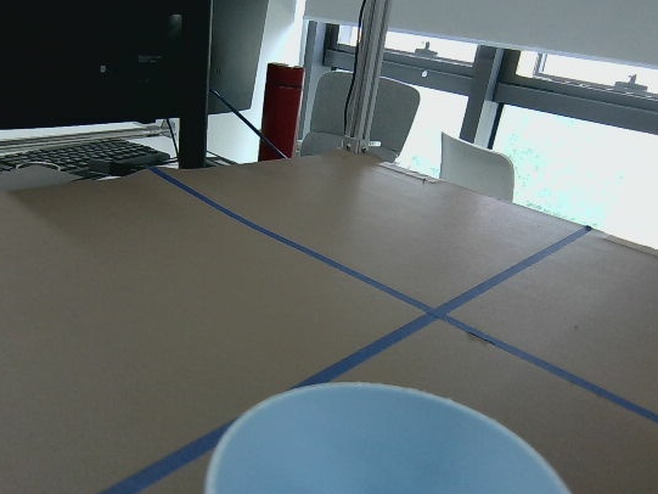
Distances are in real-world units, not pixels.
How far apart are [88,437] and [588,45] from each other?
1938mm

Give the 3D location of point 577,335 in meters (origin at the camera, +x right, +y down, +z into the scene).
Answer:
(0.198, 0.071, 0.451)

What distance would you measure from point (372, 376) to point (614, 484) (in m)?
0.142

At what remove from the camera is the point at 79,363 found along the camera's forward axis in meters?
0.319

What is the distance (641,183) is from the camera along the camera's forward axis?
6.585ft

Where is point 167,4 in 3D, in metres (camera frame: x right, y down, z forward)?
(-0.218, -0.327, 0.759)

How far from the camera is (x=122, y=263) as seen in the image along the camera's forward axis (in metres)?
0.443

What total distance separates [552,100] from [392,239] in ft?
5.825

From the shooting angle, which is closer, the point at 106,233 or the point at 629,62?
the point at 106,233

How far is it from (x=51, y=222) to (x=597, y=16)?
1.806m

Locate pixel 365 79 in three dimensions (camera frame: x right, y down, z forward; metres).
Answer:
(0.056, -0.261, 0.884)

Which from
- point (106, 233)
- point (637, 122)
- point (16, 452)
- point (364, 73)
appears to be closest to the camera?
point (16, 452)

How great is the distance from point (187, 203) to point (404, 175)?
372mm

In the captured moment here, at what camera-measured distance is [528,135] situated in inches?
86.39

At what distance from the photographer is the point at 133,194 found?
597 mm

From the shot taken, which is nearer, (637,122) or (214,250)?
(214,250)

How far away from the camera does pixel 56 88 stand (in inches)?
26.32

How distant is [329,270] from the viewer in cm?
49.2

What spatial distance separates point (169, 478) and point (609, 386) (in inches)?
11.71

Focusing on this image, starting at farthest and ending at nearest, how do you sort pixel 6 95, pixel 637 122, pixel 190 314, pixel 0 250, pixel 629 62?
pixel 637 122 > pixel 629 62 > pixel 6 95 > pixel 0 250 > pixel 190 314

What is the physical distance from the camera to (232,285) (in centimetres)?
43.9

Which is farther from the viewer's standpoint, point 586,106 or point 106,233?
point 586,106

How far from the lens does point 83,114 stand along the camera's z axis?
2.343 feet
